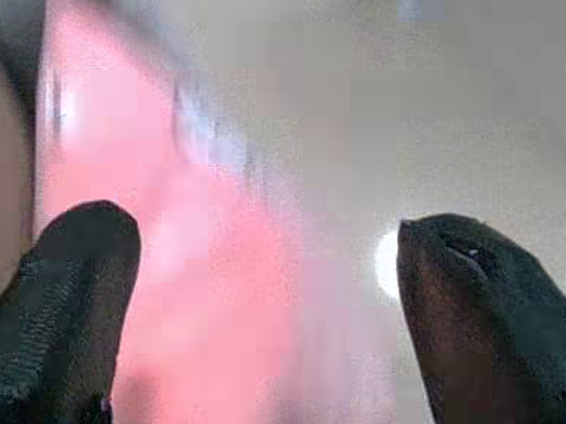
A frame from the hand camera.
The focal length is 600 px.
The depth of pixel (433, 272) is 0.094 meters.
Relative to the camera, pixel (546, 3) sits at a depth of 0.885 meters.
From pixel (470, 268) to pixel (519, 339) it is 0.013 meters.
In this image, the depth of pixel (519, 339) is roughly 0.070 meters.
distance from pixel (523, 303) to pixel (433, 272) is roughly 0.021 meters
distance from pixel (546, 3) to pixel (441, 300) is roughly 0.919 meters
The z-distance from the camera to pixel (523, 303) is 0.073 meters.
